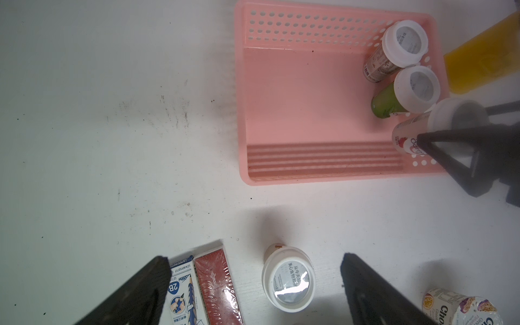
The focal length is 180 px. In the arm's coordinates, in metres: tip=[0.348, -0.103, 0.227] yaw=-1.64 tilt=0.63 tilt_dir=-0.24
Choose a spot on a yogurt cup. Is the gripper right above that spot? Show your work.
Yogurt cup: at (452, 308)
Going straight down, the gripper lands at: (240, 212)
Error right in the image ≈ 0.329 m
Error up in the image ≈ -0.136 m
Image right, in the arm's axes = (cos(yaw), sin(yaw)) = (cos(-1.64), sin(-1.64)) = (-0.069, -0.998)
Image up, in the arm's axes = (-sin(yaw), cos(yaw)) = (0.998, -0.069)
Move = error right × image right + error up × image up = 0.329 × (-0.069, -0.998) + (-0.136) × (0.998, -0.069) = (-0.158, -0.319) m
New position = tip + move = (0.348, -0.103) + (-0.158, -0.319) = (0.190, -0.422) m
Distance to move = √((-0.158)² + (-0.319)²) = 0.356 m
Lined up (within 0.02 m)? 0.356 ≥ 0.02, so no
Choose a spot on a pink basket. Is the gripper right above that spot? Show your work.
Pink basket: at (313, 134)
Going straight down, the gripper lands at: (240, 212)
Error right in the image ≈ 0.131 m
Error up in the image ≈ 0.130 m
Image right, in the arm's axes = (cos(yaw), sin(yaw)) = (cos(-1.64), sin(-1.64)) = (-0.069, -0.998)
Image up, in the arm's axes = (-sin(yaw), cos(yaw)) = (0.998, -0.069)
Move = error right × image right + error up × image up = 0.131 × (-0.069, -0.998) + 0.130 × (0.998, -0.069) = (0.121, -0.140) m
New position = tip + move = (0.348, -0.103) + (0.121, -0.140) = (0.469, -0.243) m
Distance to move = √(0.121² + (-0.140)²) = 0.185 m
Lined up (within 0.02 m)? 0.185 ≥ 0.02, so no
